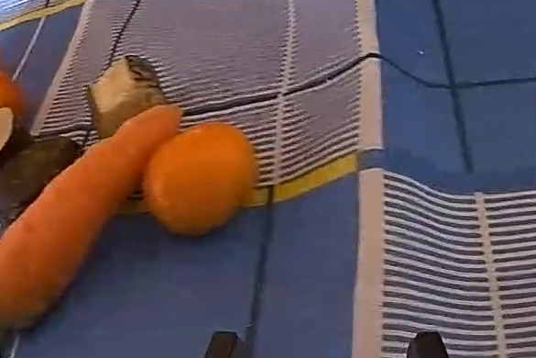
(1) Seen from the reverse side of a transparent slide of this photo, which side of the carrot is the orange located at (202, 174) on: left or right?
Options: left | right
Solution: left
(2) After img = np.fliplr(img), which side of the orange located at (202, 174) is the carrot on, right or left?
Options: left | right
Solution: right
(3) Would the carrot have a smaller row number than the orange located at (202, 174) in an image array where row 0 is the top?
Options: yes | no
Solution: no
